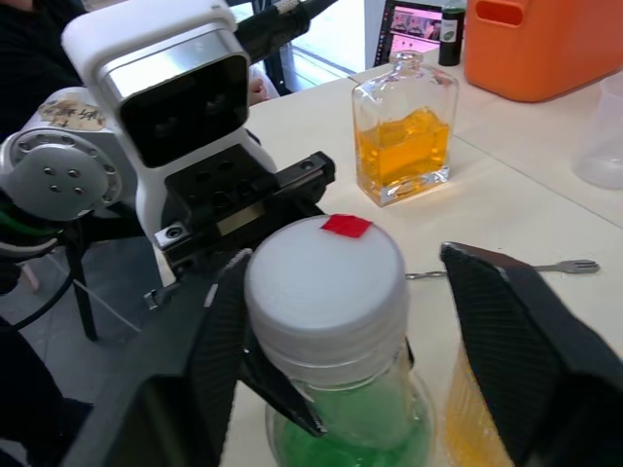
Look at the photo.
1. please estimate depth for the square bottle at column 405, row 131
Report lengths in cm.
about 37.8 centimetres
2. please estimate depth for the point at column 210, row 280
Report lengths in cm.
about 8.7 centimetres
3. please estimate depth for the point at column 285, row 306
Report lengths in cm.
about 7.9 centimetres
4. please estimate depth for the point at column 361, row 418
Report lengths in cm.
about 9.9 centimetres
